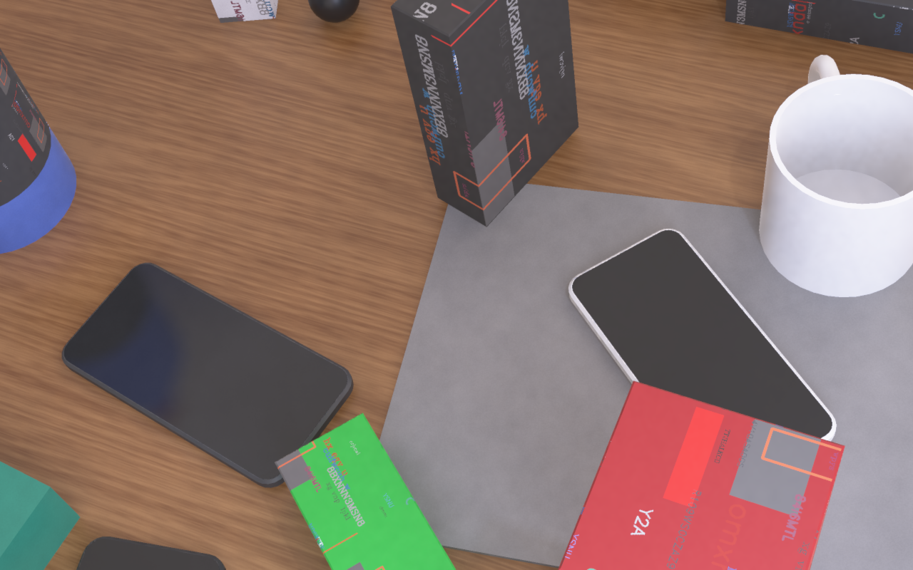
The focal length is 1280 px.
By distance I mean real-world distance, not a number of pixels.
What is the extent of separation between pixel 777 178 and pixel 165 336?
0.344 m

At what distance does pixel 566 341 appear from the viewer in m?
0.689

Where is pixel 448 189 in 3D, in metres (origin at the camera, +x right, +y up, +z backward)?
(-0.005, 0.055, -0.733)

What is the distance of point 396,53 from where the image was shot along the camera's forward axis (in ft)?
2.695

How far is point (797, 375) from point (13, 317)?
1.460ft

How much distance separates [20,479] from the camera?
0.646 metres

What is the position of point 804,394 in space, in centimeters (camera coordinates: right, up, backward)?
(17.5, -5.5, -64.5)

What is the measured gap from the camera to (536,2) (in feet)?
2.140

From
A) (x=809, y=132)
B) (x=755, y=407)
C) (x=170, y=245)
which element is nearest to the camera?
(x=755, y=407)

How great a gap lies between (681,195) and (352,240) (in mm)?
192

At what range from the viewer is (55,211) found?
30.62 inches

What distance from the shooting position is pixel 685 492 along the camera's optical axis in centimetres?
41.7

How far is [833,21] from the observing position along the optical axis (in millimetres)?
765

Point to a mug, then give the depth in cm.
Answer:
[847,164], 71.5 cm

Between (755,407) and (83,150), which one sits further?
(83,150)

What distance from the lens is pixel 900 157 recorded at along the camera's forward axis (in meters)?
0.685

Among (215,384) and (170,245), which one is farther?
(170,245)

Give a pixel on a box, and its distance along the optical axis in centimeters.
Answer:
(488,93), 66.0 centimeters

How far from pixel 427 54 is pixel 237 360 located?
0.662ft
